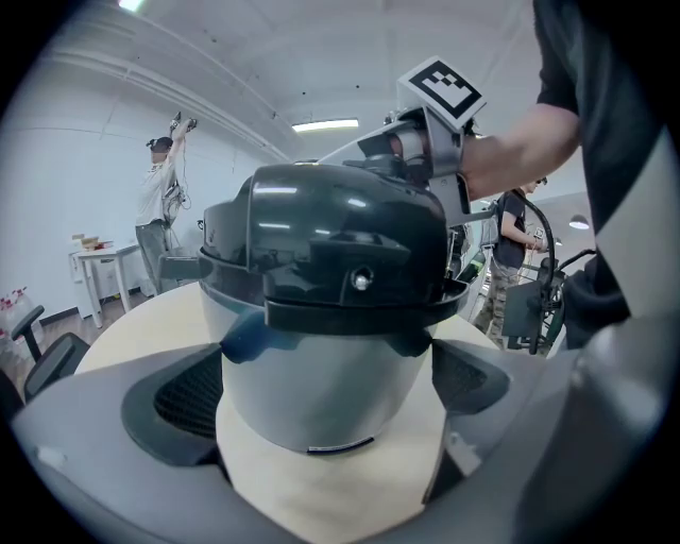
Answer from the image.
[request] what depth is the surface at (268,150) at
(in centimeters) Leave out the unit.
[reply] 300.0
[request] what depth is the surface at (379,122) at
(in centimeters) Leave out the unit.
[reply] 282.2
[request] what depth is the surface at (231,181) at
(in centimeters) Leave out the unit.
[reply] 269.8
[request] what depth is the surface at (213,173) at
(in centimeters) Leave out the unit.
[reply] 226.4
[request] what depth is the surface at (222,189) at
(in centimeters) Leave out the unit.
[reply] 256.5
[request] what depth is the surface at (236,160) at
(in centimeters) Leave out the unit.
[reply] 267.1
